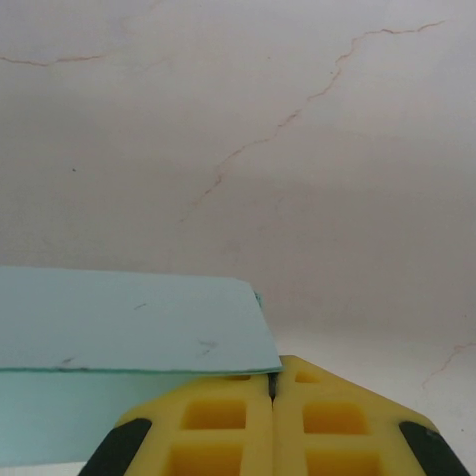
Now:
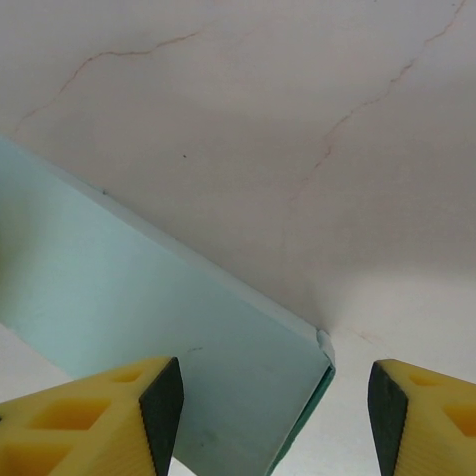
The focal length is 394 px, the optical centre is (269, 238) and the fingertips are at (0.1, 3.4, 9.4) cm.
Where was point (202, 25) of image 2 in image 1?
[107, 50]
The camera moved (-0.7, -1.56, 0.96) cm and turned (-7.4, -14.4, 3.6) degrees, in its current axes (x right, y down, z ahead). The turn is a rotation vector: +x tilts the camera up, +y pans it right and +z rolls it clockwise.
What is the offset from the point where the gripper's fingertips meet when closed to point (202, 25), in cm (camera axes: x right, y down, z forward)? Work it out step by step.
Match in image 1: (107, 50)
Lens distortion: small
With the camera's turn undone = (107, 50) rotated by (7.4, 14.4, -3.6) degrees = (194, 8)
Parallax in y = 8 - 25 = -17 px
Pixels from centre = 8 - 238 = -230 px
Depth = (focal length * move down - pixels from centre * move ahead) / parallax = (394 * (-1.56) - (-230) * 0.96) / (-17) = (-614.64 - (-220.8)) / (-17) = -393.84 / (-17) = 23.2 cm
Right of the camera = (x - centre x) * depth / focal length = (202 - 269) * 23.2 / 394 = -3.9 cm
Down from the camera = (y - centre y) * depth / focal length = (25 - 238) * 23.2 / 394 = -12.5 cm
From the fingertips = (right, down, depth) - fingertips = (-3.9, -12.5, 23.2) - (0.1, 3.4, 9.4) = (-4.0, -15.9, 13.8) cm
Between the fingers? no
